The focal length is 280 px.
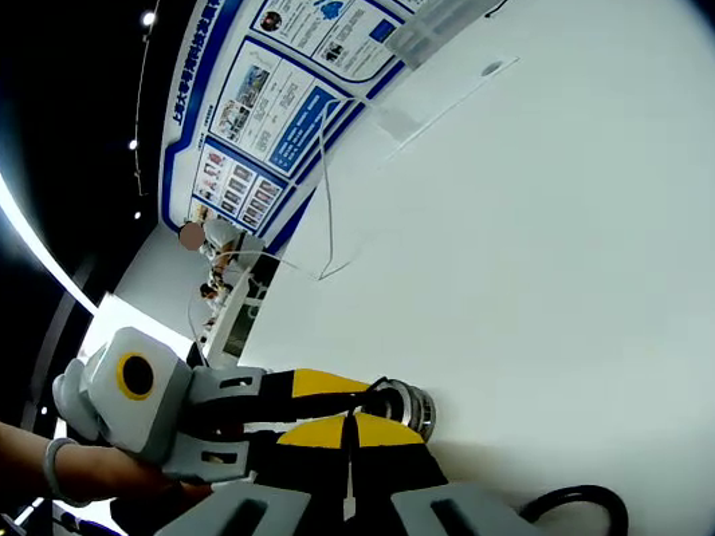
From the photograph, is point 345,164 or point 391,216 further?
point 345,164

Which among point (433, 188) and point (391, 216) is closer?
point (433, 188)

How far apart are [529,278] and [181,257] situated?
4.775 m

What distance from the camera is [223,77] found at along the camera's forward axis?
184.0cm

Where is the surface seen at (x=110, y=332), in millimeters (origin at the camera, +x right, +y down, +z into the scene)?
(-3826, 954, 3090)

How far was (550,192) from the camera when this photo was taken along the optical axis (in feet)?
0.446

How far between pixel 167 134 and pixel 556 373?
3.590 metres

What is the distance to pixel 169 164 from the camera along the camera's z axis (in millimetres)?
2791

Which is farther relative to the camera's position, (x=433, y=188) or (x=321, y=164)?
(x=321, y=164)

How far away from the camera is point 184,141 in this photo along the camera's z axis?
8.172 feet

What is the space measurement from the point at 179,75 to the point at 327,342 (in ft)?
9.648

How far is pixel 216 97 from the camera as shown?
2.016 metres

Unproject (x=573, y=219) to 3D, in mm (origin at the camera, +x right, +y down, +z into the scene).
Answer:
(112, -27, 115)

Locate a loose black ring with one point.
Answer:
[574,492]

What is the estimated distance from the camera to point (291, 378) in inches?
5.97

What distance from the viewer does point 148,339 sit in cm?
13.1

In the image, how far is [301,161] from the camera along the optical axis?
254.0 cm

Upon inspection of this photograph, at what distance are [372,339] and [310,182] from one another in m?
2.726
